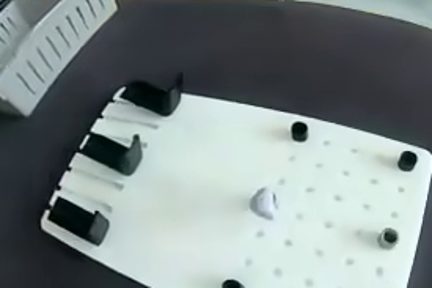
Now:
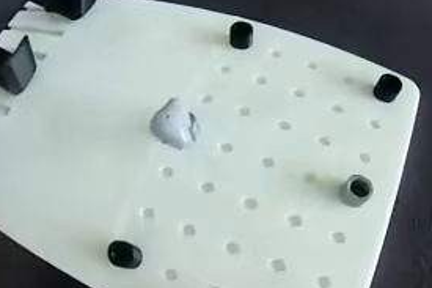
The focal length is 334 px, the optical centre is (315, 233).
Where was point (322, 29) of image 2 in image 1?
[357, 116]
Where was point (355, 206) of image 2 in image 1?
[389, 249]
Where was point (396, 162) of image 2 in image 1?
[416, 215]
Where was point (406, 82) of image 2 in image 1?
[421, 154]
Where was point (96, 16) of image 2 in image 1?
[183, 114]
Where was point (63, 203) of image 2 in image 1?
[183, 256]
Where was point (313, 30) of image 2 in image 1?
[350, 118]
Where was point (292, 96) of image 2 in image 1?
[341, 175]
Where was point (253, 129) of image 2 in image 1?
[316, 201]
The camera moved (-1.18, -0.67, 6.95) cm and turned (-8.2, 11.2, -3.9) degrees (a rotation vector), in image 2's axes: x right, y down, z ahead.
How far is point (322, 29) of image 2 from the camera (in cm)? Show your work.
Same point in image 1: (357, 116)
Lens distortion: too large to triangulate
Depth ≈ 17.3 cm
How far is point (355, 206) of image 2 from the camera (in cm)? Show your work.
Same point in image 1: (389, 249)
Lens distortion: small
With the camera's turn undone = (389, 249) rotated by (8.2, -11.2, 3.9) degrees = (323, 204)
Shift in x = 323 - 355 = -32 px
Pixels from centre = 323 - 315 = 8 px
Depth = (focal length · move right - pixels from centre · move ahead) / shift = (334 · (-1.18) - 8 · 6.95) / (-32) = (-394.12 - 55.6) / (-32) = -449.72 / (-32) = 14.1 cm
